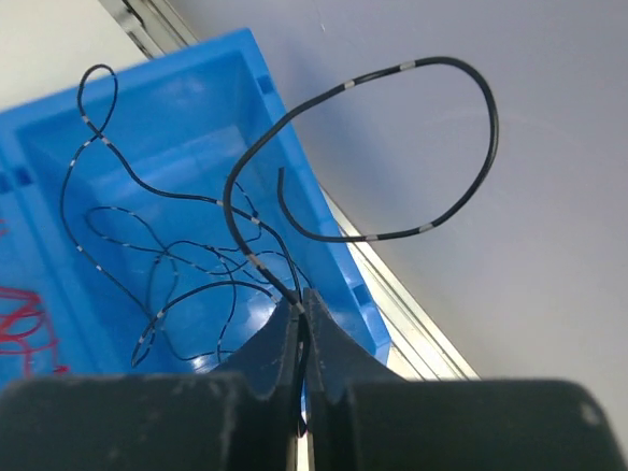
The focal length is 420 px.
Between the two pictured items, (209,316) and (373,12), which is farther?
(209,316)

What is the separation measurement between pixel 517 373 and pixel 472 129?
209 millimetres

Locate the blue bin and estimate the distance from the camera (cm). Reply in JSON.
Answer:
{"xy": [201, 102], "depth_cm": 28.3}

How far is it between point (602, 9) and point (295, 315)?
0.395 feet

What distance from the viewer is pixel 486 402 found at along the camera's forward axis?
0.105 ft

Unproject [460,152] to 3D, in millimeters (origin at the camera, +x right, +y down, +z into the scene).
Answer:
(71, -40, 206)

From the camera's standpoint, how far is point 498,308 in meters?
0.274

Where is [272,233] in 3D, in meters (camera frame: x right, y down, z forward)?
(-0.033, -0.001, 0.330)

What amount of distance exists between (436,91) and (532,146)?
0.049 metres

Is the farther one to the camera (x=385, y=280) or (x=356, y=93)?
(x=385, y=280)

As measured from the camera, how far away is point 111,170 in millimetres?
315

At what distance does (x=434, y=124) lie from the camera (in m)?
0.207

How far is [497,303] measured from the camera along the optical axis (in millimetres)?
273

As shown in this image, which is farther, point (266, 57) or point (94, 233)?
point (266, 57)

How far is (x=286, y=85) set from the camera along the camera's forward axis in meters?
0.305

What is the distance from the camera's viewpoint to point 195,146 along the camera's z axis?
0.336 metres

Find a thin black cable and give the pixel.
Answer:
(377, 74)

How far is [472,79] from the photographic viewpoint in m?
0.172

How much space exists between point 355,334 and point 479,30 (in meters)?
0.181
